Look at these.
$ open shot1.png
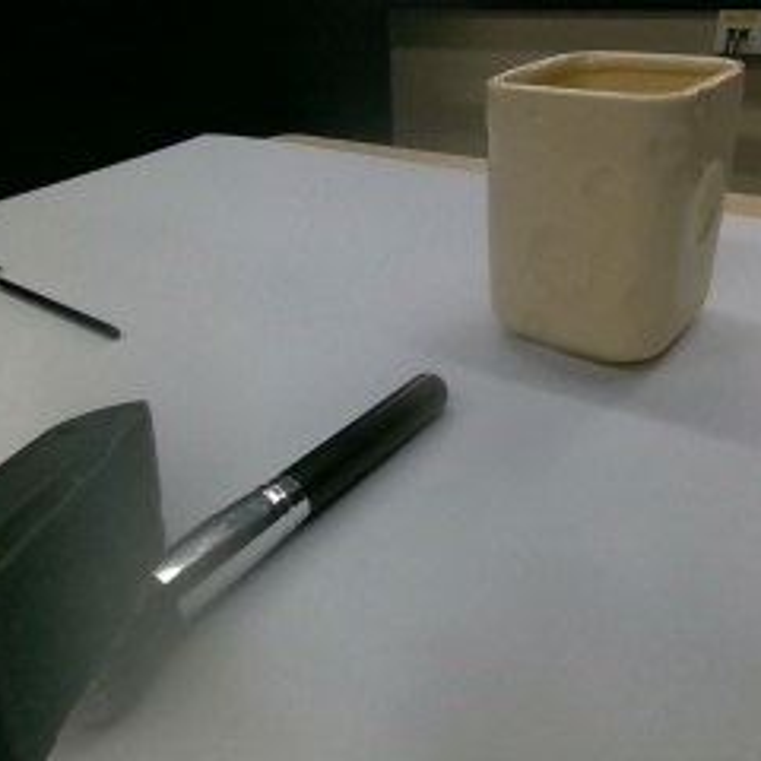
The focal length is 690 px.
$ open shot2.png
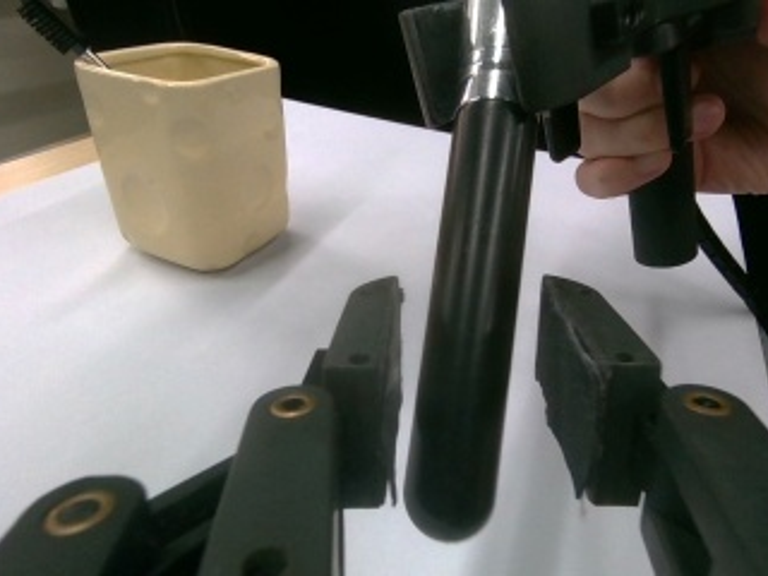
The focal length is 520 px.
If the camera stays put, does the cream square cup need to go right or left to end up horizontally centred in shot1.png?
left
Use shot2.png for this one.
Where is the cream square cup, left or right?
left
